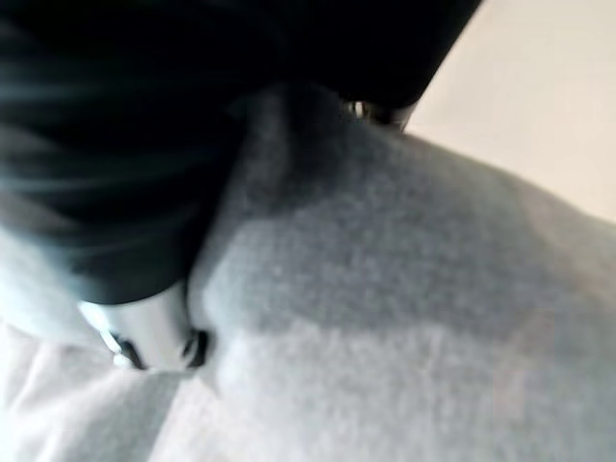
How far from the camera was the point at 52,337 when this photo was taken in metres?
0.10

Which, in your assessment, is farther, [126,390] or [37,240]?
[126,390]

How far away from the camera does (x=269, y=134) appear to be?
2.72 inches

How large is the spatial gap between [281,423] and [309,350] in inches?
0.77

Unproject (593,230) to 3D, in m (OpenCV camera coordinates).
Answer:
(0.073, -0.004, 0.073)

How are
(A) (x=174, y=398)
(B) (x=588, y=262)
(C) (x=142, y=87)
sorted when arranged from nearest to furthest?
(C) (x=142, y=87)
(B) (x=588, y=262)
(A) (x=174, y=398)

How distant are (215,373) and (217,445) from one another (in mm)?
19

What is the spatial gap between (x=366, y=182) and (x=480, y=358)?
44 mm

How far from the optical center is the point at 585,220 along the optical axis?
75mm

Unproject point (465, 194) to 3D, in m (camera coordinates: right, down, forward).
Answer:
(0.041, -0.012, 0.073)

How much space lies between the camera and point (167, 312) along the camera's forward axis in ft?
0.24

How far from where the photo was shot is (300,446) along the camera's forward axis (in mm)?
69

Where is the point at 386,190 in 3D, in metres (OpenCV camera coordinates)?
(0.022, -0.013, 0.072)

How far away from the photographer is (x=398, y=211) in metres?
0.07

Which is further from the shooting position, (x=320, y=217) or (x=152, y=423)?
(x=152, y=423)

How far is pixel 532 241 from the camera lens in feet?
0.23

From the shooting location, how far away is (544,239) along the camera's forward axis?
7.1 cm

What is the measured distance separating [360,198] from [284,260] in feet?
0.08

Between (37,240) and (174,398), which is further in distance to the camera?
(174,398)

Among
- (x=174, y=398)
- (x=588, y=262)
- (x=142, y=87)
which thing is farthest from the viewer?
(x=174, y=398)

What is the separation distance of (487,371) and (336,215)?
0.04 m

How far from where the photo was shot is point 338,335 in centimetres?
6.7

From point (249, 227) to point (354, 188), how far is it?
2.7 cm
